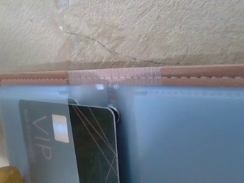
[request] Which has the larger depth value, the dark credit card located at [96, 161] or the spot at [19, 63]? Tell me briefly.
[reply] The spot at [19, 63] is farther.
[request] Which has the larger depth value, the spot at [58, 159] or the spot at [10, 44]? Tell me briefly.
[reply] The spot at [10, 44] is farther.
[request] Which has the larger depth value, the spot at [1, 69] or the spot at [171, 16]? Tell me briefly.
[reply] The spot at [1, 69] is farther.
